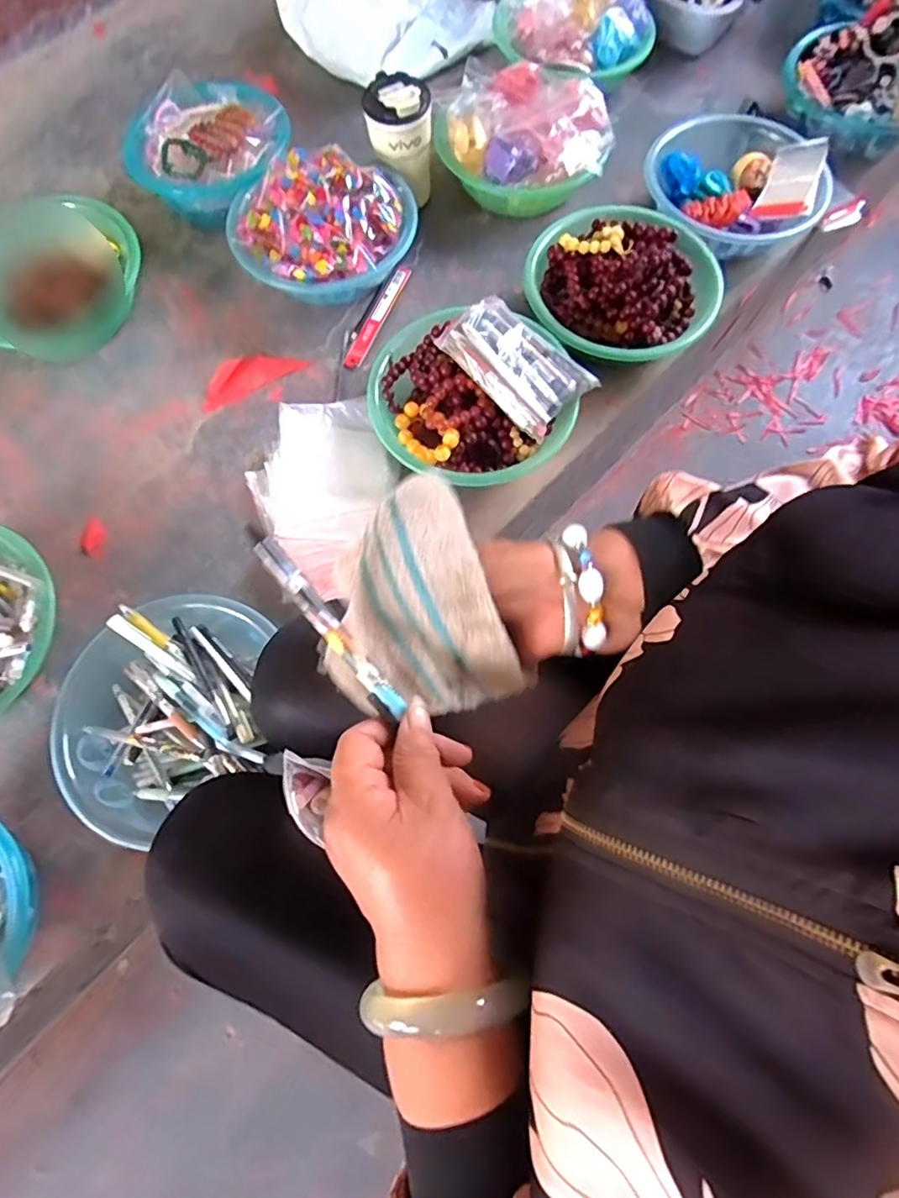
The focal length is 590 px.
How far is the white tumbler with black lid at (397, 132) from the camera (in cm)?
80.5
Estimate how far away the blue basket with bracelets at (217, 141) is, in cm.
85.3
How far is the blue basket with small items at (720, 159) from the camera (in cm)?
81.6
